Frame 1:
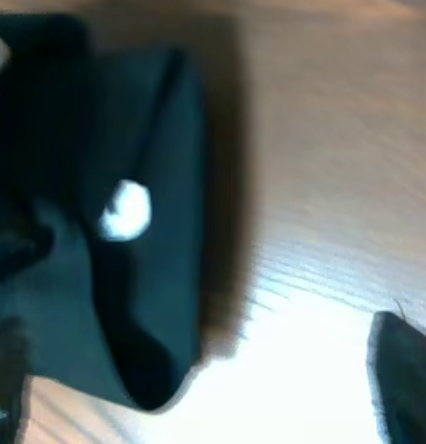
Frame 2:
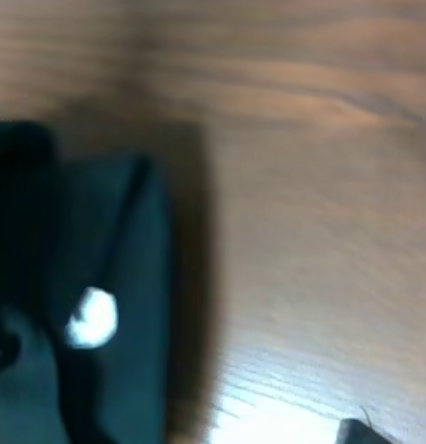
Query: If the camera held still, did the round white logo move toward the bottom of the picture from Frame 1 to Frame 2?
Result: yes
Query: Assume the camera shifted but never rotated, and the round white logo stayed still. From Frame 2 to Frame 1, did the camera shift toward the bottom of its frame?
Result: yes
